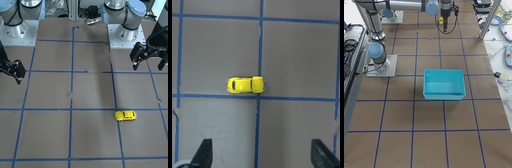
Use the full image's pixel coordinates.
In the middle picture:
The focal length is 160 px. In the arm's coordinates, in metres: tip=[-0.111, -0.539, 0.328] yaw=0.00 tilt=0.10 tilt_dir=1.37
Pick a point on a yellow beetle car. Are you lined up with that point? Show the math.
Yellow beetle car: at (245, 85)
Spot straight below the gripper: (249, 102)
Gap right in the image ~ -0.013 m
Gap up in the image ~ 0.054 m
Image right, in the arm's axes = (cos(yaw), sin(yaw)) = (cos(0.00), sin(0.00)) = (1.000, 0.000)
Image up, in the arm's axes = (-sin(yaw), cos(yaw)) = (0.000, 1.000)
Move = gap right * image right + gap up * image up = -0.013 * (1.000, 0.000) + 0.054 * (0.000, 1.000) = (-0.013, 0.054) m
Target = tip + move = (-0.111, -0.539) + (-0.013, 0.054) = (-0.124, -0.485) m
Distance to move = sqrt((-0.013)**2 + 0.054**2) = 0.056 m
Lined up (within 0.02 m)? 0.056 >= 0.02, so no
